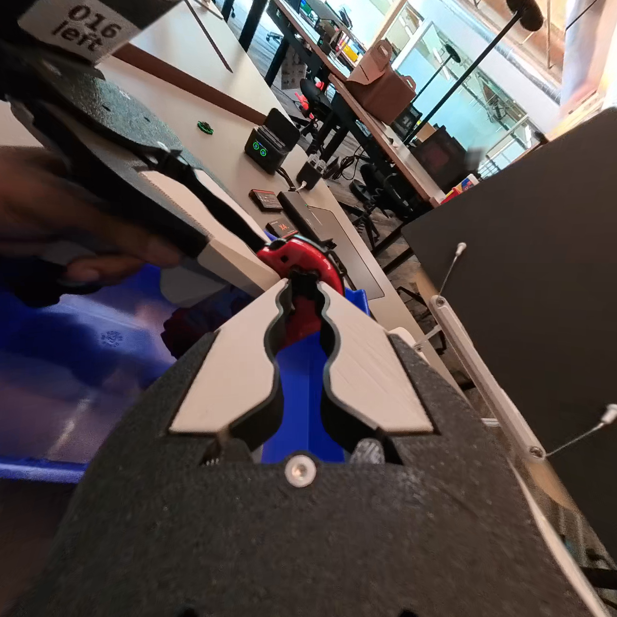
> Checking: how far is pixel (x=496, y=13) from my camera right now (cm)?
It's roughly 442.4 cm from the lens.
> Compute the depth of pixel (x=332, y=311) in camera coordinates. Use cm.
About 10.7 cm.
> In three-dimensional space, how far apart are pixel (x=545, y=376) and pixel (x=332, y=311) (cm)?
33.1 cm or so.
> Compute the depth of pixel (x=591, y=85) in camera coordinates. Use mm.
I'd say 4106 mm.
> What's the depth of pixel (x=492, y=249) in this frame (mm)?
About 347 mm from the camera.
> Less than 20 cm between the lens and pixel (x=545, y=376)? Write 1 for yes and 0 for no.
0
